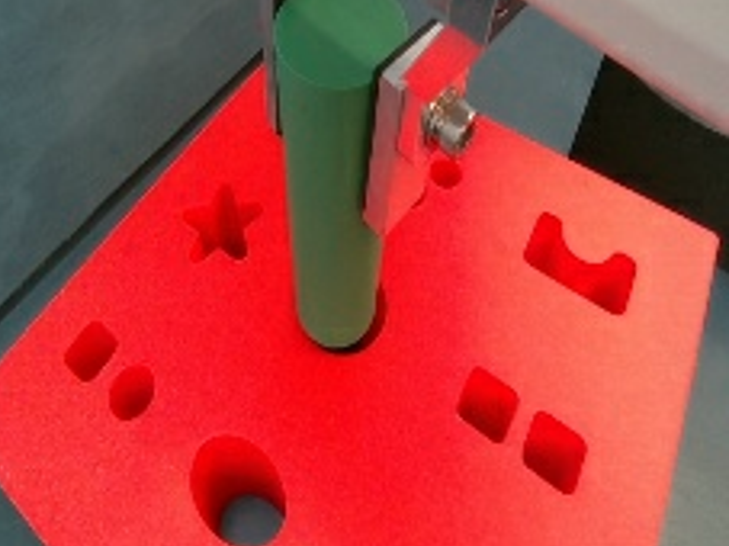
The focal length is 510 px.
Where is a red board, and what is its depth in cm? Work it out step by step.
Location: (133, 451)
Opposite edges: (27, 331), (672, 465)
Span in pixels = √((672 − 27)² + (465 − 331)²) = 659 px
Real span ≈ 24.9 cm
Depth = focal length × real span / span in pixels = 510 × 24.9 / 659 = 19.3 cm
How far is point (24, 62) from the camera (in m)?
0.28
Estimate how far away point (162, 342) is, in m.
0.21
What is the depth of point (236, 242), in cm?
26.1
